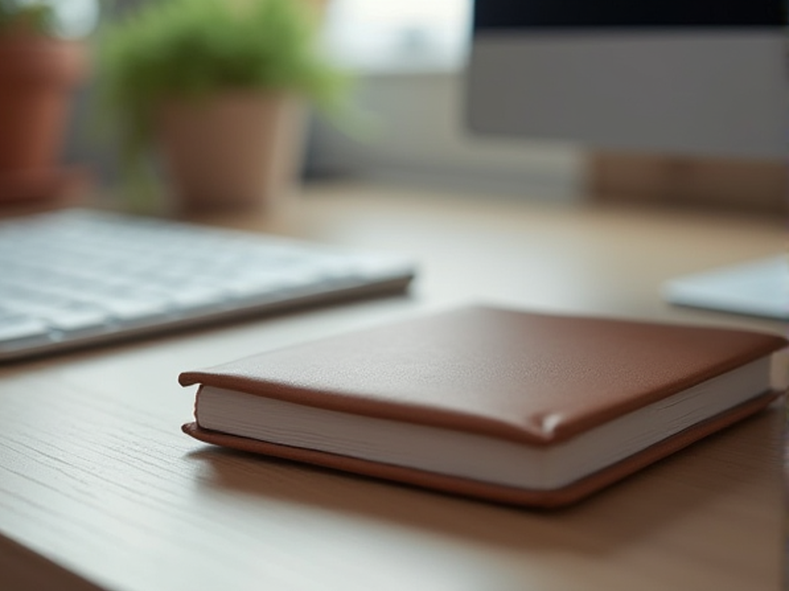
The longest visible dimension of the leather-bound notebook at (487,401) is 17.9 centimeters.
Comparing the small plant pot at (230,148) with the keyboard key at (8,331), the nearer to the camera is the keyboard key.
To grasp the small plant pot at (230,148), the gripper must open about 9.2 centimeters.
